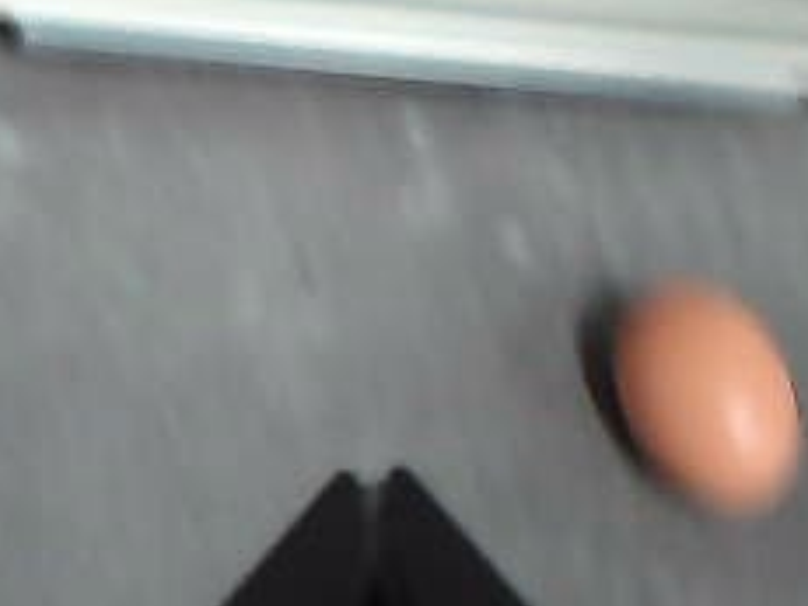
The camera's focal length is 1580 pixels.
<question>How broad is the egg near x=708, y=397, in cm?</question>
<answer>4.6 cm</answer>
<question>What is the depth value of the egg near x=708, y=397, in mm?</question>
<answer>410 mm</answer>
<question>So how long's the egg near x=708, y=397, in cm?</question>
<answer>6.5 cm</answer>
